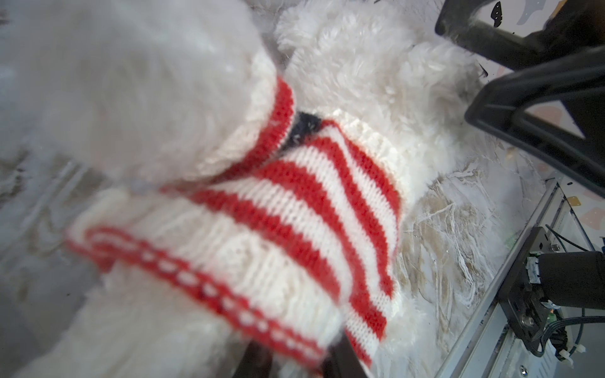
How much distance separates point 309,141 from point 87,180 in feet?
0.406

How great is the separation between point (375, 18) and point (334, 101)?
0.059 m

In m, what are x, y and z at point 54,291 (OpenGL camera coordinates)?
(-0.113, -0.040, -0.098)

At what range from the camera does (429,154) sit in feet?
0.365

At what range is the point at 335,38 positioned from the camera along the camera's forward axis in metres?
0.122

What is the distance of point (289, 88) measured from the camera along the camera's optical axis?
3.05 inches

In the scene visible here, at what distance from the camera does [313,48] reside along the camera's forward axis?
0.410 feet

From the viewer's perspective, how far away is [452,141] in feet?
0.371

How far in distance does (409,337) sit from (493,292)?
0.160m

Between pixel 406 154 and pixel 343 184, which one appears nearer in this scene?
pixel 343 184

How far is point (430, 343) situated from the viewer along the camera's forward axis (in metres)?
0.194

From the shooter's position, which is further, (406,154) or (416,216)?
(416,216)

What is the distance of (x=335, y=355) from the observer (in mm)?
65

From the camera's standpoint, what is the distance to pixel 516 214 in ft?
1.132

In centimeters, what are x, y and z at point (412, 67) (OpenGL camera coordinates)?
(5.8, 6.2, -10.8)

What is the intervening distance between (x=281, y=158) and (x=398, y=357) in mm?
190

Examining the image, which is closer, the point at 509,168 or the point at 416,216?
the point at 416,216
